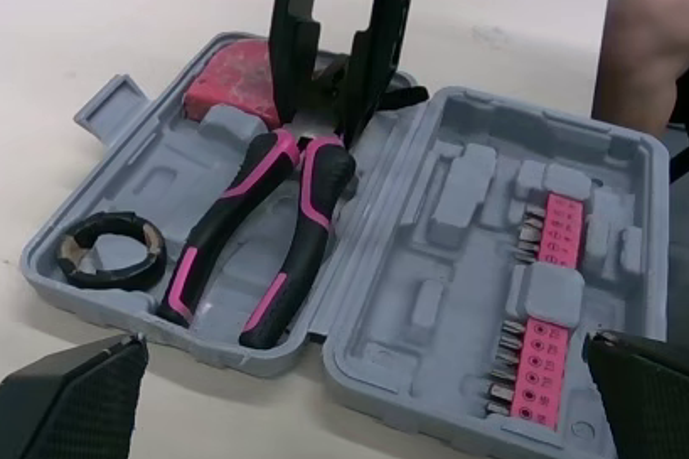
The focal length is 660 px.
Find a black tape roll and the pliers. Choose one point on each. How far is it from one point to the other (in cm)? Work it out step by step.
Black tape roll: at (122, 223), depth ≈ 28.0 cm
Pliers: at (272, 159), depth ≈ 28.4 cm
Offset across the image ≈ 6.9 cm
Depth offset = 28.4 - 28.0 = 0.4 cm
Distance = √(offset across the image² + depth offset²) = √(6.9² + 0.4²) = 6.9 cm
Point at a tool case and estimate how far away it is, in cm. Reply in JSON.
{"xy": [421, 279], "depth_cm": 27.4}
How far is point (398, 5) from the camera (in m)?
0.282
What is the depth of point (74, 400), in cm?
7.4
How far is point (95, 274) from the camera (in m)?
0.264
